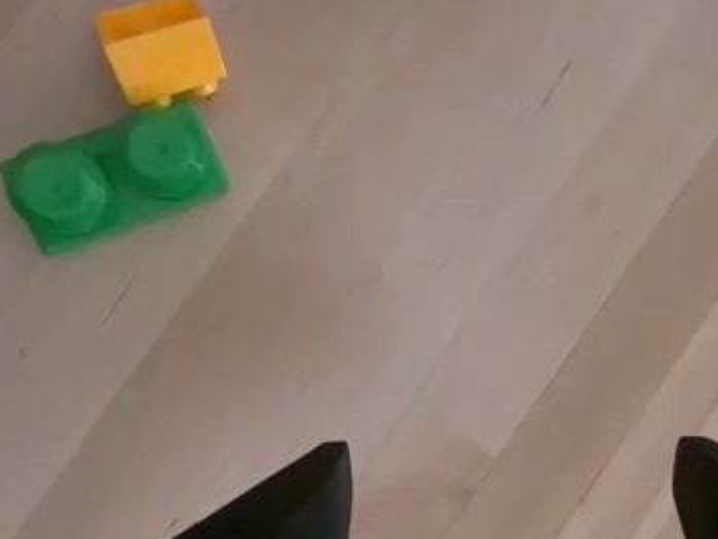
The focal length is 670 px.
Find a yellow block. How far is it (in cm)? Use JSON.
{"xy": [159, 48], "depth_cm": 20.1}
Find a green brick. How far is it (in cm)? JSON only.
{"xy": [116, 180], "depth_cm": 20.6}
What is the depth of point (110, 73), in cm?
22.7
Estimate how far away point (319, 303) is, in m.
0.258
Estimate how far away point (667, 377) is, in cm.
30.8
